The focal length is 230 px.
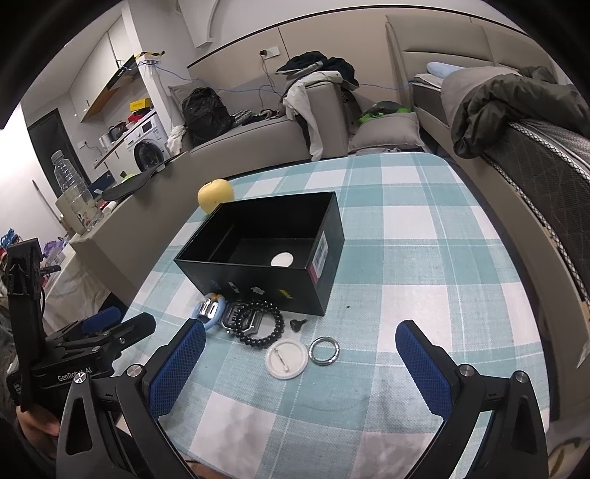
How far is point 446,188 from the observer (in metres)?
0.317

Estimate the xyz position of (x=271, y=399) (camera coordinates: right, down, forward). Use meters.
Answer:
(-0.027, 0.129, 0.173)

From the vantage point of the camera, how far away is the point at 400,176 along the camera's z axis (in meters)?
0.377

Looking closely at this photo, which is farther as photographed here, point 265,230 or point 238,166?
point 238,166

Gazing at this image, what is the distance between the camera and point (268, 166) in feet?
4.781

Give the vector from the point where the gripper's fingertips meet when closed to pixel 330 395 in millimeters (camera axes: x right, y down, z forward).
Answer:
(23, 82, 35)

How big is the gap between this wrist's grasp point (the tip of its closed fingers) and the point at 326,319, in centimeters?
9.8

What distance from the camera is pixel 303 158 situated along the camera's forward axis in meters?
1.362

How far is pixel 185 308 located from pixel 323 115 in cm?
126.0

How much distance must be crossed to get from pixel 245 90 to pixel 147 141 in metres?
1.040

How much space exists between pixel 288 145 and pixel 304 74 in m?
0.486

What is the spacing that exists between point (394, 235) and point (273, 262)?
0.531ft

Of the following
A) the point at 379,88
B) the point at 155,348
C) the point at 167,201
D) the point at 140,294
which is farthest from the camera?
the point at 379,88

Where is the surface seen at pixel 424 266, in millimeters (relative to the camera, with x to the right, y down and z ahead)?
(138, 13, 230)

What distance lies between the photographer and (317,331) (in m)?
0.213

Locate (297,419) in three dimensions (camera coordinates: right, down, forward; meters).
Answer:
(-0.004, 0.138, 0.155)

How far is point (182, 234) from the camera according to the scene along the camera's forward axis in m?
0.445

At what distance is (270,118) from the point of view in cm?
131.4

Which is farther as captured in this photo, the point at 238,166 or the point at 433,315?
the point at 238,166

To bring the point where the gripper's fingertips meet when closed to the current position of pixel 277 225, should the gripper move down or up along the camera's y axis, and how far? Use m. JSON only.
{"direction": "up", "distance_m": 0.078}

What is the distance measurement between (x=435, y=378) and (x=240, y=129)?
1.675 m

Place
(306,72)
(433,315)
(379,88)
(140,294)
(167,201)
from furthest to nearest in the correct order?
(379,88), (306,72), (167,201), (140,294), (433,315)

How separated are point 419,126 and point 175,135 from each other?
1.771 m

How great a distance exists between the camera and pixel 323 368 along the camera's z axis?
0.184 m

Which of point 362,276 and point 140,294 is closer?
point 362,276

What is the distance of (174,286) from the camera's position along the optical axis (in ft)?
1.066

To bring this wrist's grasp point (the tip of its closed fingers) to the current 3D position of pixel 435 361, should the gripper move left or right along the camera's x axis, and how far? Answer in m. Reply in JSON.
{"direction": "right", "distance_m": 0.050}
